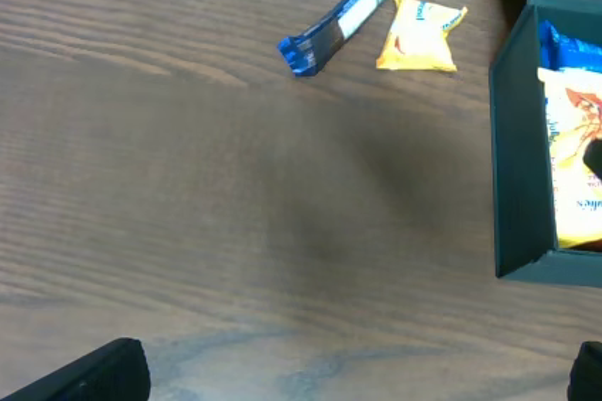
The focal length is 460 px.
Question: If this image were projected onto a see-through screen, is the yellow bag near (589, 217) on the left or right for viewers behind the screen?
Options: left | right
Answer: left

Question: Pulling a string tight with the yellow cheese packet near (416, 51) as the anchor and the dark blue snack packet near (310, 48) as the far end, which way does it stretch in the image, right or left?
Options: left | right
Answer: left

Question: In the camera image, which one lacks the other on its right side: the dark blue snack packet near (310, 48) or the yellow cheese packet near (416, 51)?
Options: the yellow cheese packet | the dark blue snack packet
Answer: the yellow cheese packet

Question: Which vertical edge of the frame is not the closest one to the yellow bag near (589, 217), right or left?
Options: right | left
Answer: left

